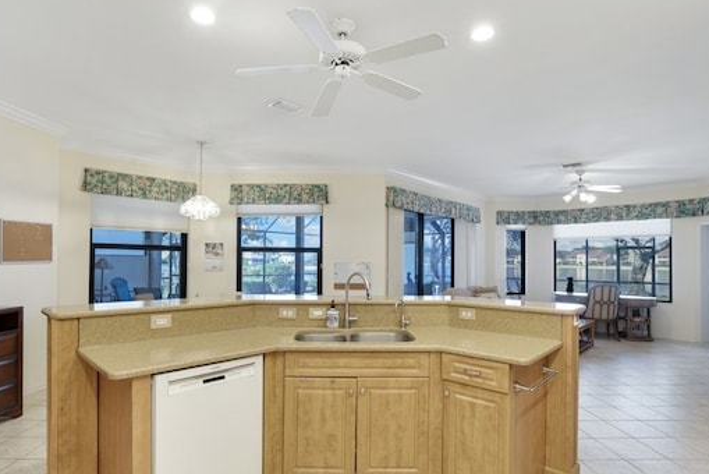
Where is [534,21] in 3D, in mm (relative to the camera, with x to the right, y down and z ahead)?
(997, -1193, 2346)

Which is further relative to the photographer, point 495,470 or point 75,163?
point 75,163

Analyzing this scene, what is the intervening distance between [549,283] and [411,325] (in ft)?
20.5

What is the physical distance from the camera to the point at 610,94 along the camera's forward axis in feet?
10.9

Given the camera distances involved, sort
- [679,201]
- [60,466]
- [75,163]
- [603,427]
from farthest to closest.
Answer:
1. [679,201]
2. [75,163]
3. [603,427]
4. [60,466]

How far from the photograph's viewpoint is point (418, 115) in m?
3.78

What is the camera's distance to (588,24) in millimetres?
2382

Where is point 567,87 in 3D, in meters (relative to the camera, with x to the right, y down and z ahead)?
(1.61, -1.13, 3.18)

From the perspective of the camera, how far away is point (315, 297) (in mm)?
2986

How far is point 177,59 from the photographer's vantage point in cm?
272

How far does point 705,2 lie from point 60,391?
3890 millimetres

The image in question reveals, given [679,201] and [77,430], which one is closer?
[77,430]

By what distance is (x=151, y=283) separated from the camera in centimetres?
522

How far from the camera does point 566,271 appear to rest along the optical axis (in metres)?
8.16

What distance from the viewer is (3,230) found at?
11.3 ft

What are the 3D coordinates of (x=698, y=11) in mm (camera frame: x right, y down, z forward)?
(1833, -1194, 2284)

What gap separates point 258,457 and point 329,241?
3.68 m

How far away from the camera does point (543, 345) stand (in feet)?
7.78

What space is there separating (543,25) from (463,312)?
185 centimetres

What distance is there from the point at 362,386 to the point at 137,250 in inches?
161

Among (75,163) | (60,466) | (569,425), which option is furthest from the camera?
(75,163)

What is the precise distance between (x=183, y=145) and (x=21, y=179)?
158cm

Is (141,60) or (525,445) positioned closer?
(525,445)
